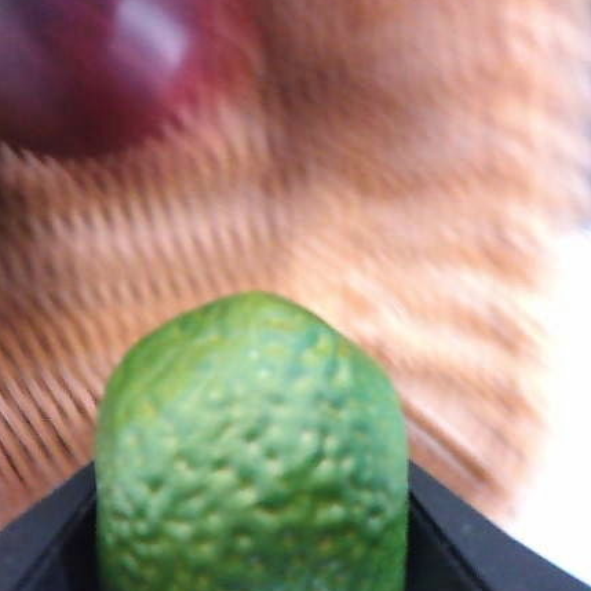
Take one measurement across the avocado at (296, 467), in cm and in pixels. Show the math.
Physical size ≈ 4.5 cm
Endpoints: (95, 467), (408, 467)
Size in the image = 408 − 95 = 313 px
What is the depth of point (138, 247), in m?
0.18
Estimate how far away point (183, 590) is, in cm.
7.8
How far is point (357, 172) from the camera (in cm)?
17.1
